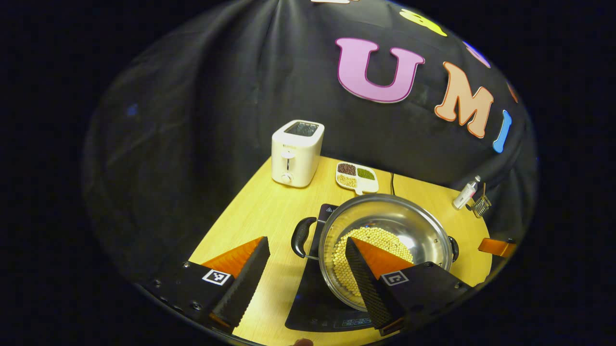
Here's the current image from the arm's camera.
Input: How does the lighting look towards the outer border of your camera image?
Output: Very dark, almost black
Input: What depth does the camera see the toaster @ [296, 153] at, in metres?
Output: 0.373 metres
Input: which one closer to camera, the surface at [289, 157] or the surface at [373, 114]?
Output: The surface at [289, 157]
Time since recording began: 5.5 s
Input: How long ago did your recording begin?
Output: The recording began 5.5 seconds ago.
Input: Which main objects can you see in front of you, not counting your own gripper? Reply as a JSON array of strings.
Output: ["toaster", "metal pan", "divided tray", "small bottle", "colorful letters", "black curtain", "wooden table"]
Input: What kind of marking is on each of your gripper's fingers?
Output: Each finger has a small black-and-white square marker on it.
